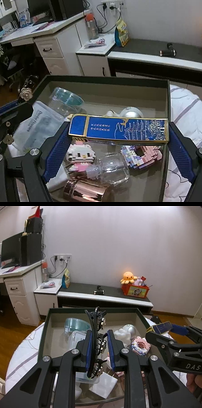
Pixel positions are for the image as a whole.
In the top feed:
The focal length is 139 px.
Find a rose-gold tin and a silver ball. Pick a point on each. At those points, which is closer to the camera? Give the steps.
Rose-gold tin: at (86, 194), depth ≈ 12.3 cm
Silver ball: at (131, 112), depth ≈ 20.5 cm
Compare the depths: 12.3 < 20.5
Answer: rose-gold tin
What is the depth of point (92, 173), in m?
0.15
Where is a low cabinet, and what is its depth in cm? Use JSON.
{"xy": [176, 62], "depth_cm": 88.5}
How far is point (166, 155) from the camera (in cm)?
14.7
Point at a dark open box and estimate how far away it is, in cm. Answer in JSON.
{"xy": [165, 158], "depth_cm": 14.8}
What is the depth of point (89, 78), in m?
0.28
